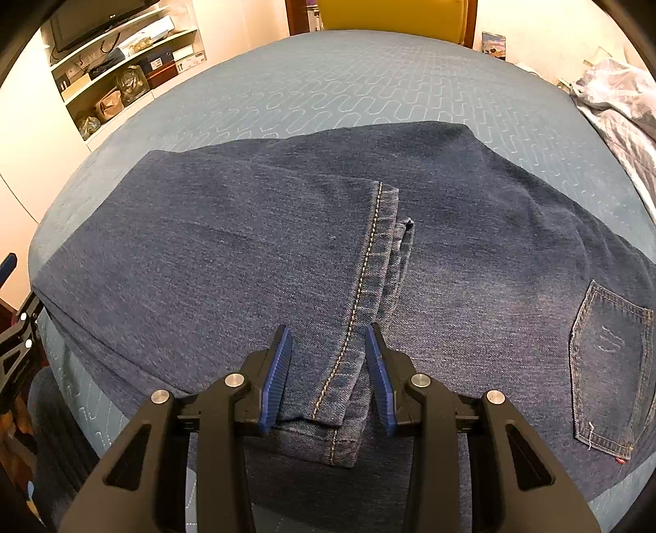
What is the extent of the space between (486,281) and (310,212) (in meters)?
0.11

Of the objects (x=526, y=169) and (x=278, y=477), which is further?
(x=526, y=169)

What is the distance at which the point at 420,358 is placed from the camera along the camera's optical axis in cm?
10.8

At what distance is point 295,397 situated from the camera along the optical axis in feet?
0.31

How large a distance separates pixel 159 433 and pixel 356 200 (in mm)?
150

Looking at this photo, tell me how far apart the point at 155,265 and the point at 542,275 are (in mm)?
255

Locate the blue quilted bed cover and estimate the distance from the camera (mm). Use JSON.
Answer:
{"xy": [328, 94], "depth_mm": 281}

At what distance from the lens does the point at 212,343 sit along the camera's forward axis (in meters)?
0.11

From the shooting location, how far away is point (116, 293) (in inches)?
5.01

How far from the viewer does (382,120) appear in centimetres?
23.6

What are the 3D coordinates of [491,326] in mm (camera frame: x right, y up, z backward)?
(84, -30, -111)

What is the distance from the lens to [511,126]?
0.26 meters

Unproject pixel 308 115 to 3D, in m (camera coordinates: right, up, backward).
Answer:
(-0.025, 0.172, -0.246)

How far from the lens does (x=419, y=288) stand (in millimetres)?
127

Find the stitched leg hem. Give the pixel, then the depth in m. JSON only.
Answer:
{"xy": [370, 262], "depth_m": 0.131}

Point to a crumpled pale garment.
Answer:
(618, 105)

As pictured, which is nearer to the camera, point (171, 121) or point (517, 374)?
point (517, 374)

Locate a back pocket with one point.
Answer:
[607, 369]

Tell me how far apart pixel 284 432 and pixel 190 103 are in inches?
19.20

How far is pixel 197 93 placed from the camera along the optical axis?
352 millimetres

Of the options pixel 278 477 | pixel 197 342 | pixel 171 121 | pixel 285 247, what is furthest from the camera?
pixel 171 121
